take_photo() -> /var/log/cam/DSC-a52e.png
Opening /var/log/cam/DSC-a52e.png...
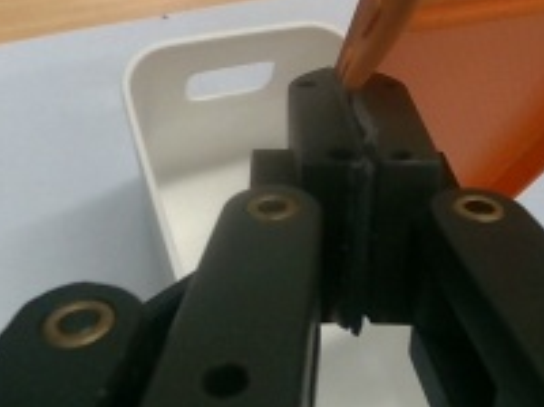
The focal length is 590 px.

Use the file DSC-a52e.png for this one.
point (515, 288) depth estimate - 64 millimeters
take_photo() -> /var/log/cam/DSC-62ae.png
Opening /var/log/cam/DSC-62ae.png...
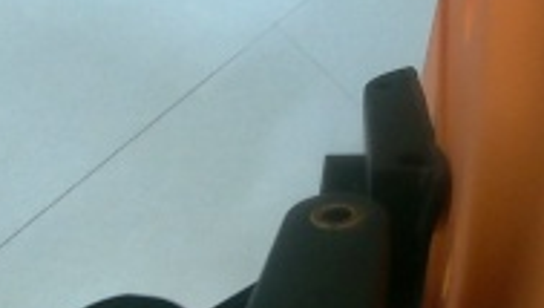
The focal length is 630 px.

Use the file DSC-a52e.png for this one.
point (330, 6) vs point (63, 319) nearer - point (63, 319)
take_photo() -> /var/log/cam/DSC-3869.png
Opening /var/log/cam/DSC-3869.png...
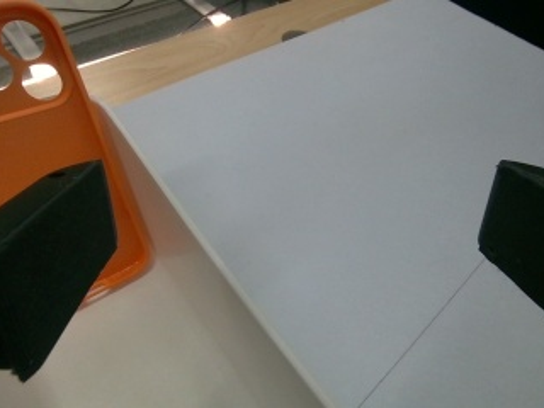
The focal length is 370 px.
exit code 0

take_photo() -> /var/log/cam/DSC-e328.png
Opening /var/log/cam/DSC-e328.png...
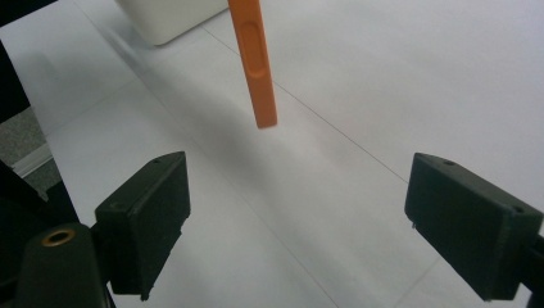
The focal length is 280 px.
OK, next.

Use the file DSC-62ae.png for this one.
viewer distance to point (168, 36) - 263 millimeters
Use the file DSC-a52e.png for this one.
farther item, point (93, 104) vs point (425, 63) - point (93, 104)
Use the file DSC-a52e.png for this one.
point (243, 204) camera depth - 83 millimeters
